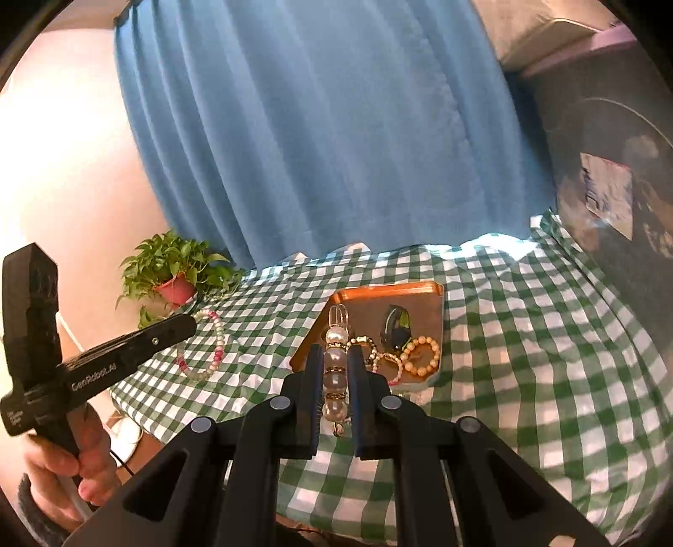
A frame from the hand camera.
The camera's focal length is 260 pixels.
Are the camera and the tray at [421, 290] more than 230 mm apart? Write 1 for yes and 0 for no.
1
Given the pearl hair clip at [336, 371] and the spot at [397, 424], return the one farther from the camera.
The pearl hair clip at [336, 371].
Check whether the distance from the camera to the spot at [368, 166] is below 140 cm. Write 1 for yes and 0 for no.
1
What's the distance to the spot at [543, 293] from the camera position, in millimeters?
Roughly 367 mm.
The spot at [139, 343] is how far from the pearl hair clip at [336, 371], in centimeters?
Roughly 12.4 cm.
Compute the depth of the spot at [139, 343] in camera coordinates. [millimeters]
Roughly 125 mm.
